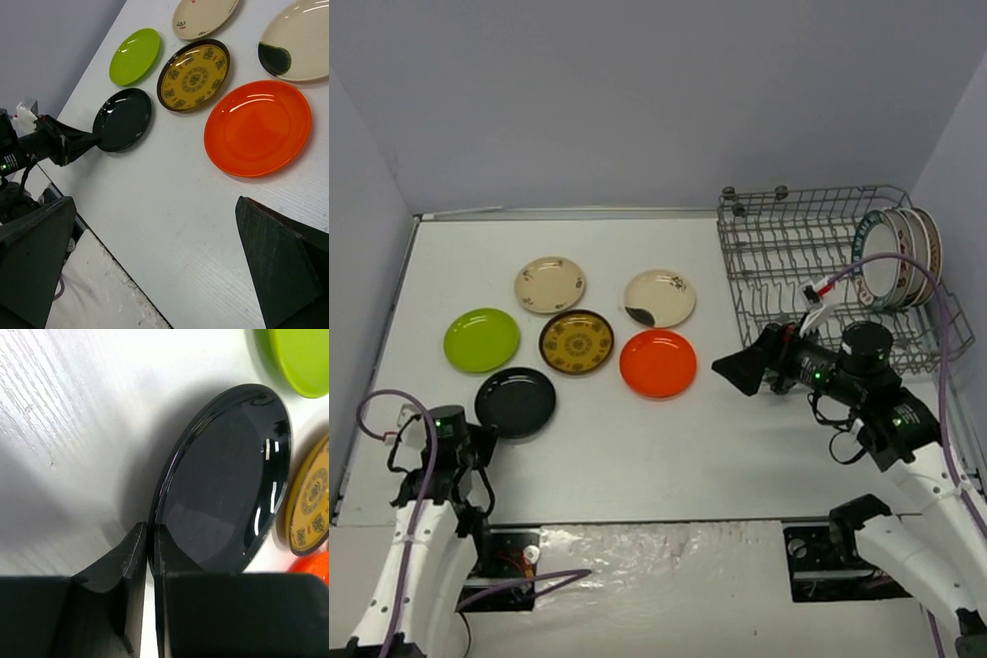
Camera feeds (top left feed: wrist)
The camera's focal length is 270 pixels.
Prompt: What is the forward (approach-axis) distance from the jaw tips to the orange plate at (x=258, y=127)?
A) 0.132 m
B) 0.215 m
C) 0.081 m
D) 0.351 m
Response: B

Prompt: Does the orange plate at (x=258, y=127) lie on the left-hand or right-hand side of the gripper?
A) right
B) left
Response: A

